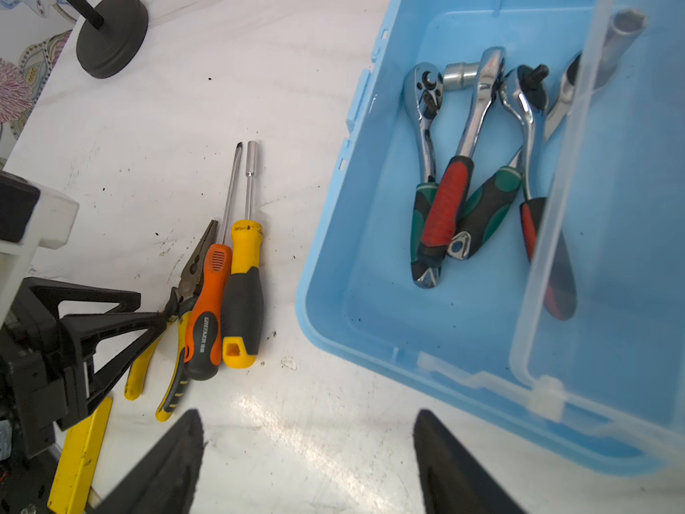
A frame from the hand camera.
If the camera panned left, would the flat yellow bar's distance from the centre of the view grow?

no

Suppose the flat yellow bar is slid to the left in the camera's view while the gripper stays still. Relative to the gripper, is the flat yellow bar moving away from it or toward it?

away from it

